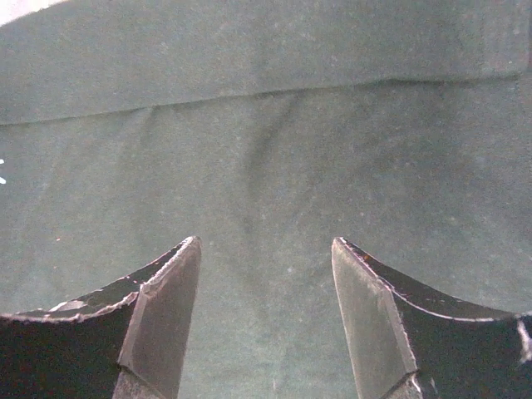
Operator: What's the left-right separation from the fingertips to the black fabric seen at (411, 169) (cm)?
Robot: Around 9.1 cm right.
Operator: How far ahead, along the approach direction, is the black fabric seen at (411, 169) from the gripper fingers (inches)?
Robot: About 2.5 in.
